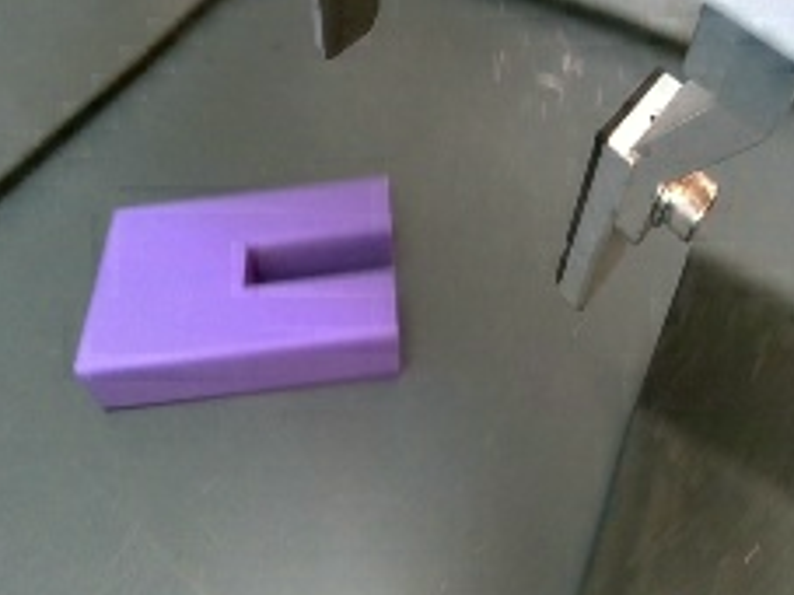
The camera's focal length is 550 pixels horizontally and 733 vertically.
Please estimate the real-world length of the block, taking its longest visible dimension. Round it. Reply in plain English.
Lengthwise, the block comes in at around 0.10 m.
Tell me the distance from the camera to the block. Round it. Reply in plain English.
Looking through the camera, the block is about 0.18 m away.
